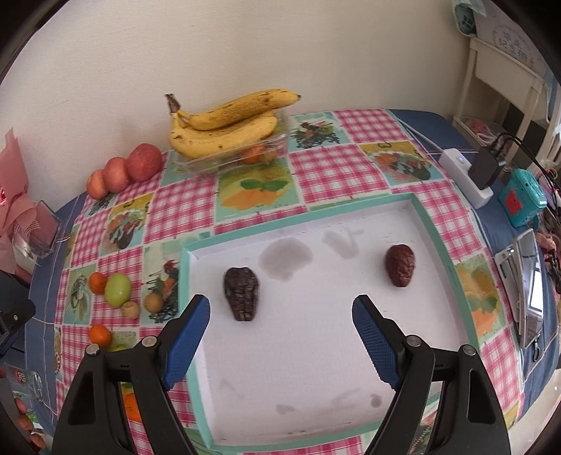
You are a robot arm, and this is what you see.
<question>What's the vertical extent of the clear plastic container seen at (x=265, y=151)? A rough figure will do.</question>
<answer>55 mm.</answer>
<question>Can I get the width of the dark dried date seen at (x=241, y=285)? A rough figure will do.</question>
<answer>33 mm.</answer>
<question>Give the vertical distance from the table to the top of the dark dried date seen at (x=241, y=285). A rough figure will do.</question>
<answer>25 mm.</answer>
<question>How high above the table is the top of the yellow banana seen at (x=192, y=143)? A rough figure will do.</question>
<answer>95 mm.</answer>
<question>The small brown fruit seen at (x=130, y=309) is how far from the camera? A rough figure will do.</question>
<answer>217 mm.</answer>
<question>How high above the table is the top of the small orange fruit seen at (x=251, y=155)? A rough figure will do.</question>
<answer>44 mm.</answer>
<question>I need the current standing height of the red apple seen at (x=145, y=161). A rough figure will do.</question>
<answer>62 mm.</answer>
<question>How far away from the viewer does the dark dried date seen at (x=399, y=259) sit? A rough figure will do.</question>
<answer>192 mm.</answer>
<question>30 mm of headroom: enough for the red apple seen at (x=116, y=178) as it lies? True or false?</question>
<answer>False.</answer>
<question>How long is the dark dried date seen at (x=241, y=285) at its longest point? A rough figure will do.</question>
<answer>53 mm.</answer>
